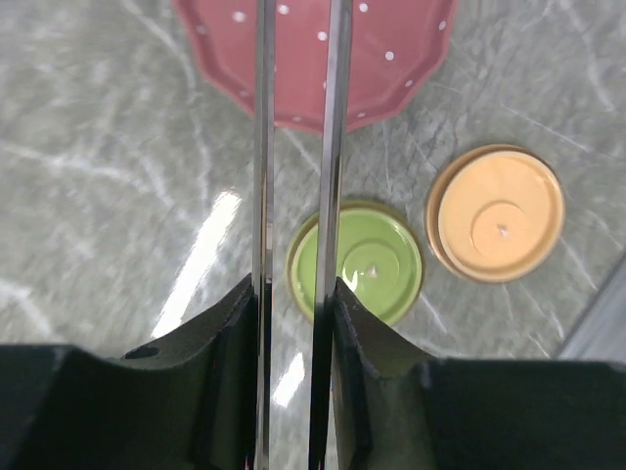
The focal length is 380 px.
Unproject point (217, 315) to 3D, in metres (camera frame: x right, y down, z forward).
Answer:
(-0.025, 0.020, 0.100)

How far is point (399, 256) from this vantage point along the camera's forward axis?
0.31m

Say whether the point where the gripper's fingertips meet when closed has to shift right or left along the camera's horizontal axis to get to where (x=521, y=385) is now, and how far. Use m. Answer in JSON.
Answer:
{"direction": "right", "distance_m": 0.024}

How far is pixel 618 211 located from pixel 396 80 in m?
0.23

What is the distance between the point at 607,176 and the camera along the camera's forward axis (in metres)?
0.32

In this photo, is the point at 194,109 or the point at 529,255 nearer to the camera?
the point at 194,109

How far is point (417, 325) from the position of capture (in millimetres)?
336

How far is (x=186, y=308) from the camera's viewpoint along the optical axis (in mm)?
320

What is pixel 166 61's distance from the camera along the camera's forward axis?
28.2cm

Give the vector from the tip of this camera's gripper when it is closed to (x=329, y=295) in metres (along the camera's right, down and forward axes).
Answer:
(0.011, -0.001, -0.040)

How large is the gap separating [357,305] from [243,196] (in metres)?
0.21

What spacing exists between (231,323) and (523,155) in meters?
0.28

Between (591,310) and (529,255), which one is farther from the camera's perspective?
(591,310)

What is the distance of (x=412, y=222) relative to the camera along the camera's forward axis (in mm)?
318

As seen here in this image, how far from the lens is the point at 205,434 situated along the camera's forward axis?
66 millimetres

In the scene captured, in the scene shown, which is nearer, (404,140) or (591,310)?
(404,140)

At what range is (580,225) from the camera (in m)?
0.33

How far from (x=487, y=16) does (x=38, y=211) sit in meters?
0.38

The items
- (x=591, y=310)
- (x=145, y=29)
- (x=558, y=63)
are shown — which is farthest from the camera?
(x=591, y=310)

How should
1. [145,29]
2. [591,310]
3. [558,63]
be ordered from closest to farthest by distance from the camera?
[145,29] < [558,63] < [591,310]

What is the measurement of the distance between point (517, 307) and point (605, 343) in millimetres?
96

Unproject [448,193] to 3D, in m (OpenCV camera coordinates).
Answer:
(0.107, -0.035, 0.299)

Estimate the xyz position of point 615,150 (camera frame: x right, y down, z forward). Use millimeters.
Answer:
(254, -73, 316)

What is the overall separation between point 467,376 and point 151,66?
1.031 feet

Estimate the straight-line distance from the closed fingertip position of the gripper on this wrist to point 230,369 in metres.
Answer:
0.07

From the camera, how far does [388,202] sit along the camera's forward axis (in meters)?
0.31

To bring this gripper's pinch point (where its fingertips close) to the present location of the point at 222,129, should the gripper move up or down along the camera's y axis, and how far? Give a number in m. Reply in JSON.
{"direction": "up", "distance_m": 0.100}
